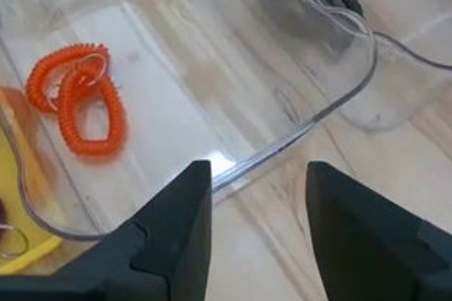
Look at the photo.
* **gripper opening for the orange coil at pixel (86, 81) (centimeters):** 4.0
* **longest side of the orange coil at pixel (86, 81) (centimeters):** 6.6
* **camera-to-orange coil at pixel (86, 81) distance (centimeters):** 31.0
